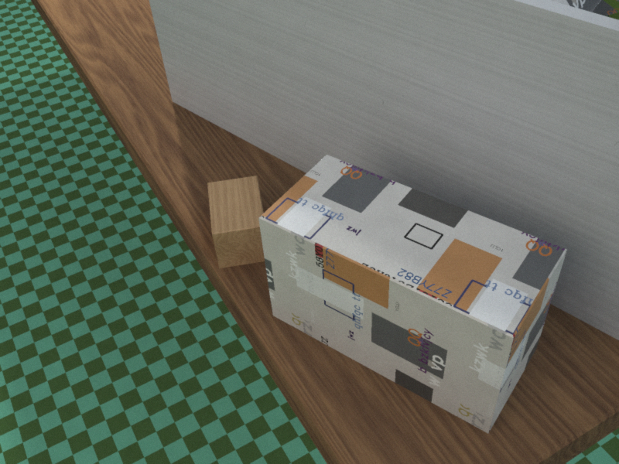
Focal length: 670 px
the box at (410, 285) camera distance (cm) = 30.0
pixel (261, 137) camera range (cm) = 50.1
the block at (236, 221) observed depth (cm) = 40.8
depth of pixel (429, 380) (cm) = 33.5
pixel (179, 140) z distance from camera (cm) = 52.4
direct distance the block at (236, 221)–the box at (410, 285) (cm) = 14.4
